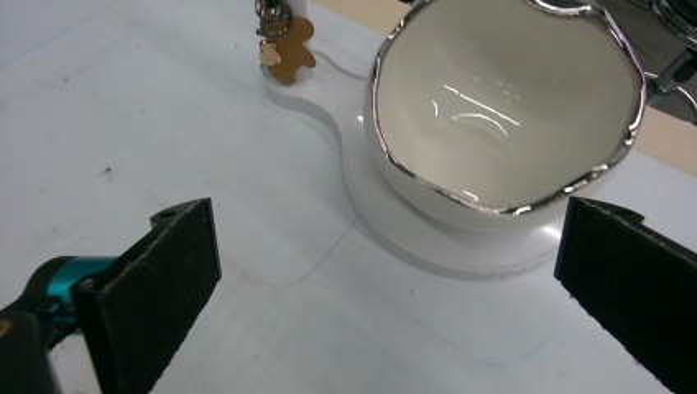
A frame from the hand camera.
So how far away from us is pixel (40,110) in this picture, in m?
Answer: 0.283 m
Quick one: depth of pixel (260,352), in m?
Answer: 0.195 m
How far are pixel (296,76) and pixel (454,201) from each other, in m?
Answer: 0.171 m
